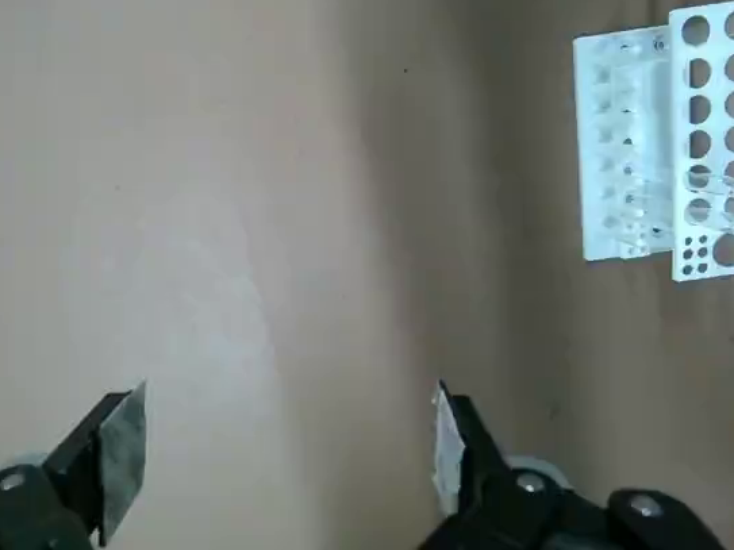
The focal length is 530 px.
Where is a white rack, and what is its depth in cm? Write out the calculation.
Location: (640, 83)
Endpoints: (662, 27), (662, 250)
Apparent span = 250 - 27 = 223 px
Physical span ~ 21.6 cm
Distance = focal length * physical span / apparent span = 530 * 21.6 / 223 = 51.3 cm
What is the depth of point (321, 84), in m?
0.503
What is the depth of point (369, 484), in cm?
57.9
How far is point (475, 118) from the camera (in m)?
0.512
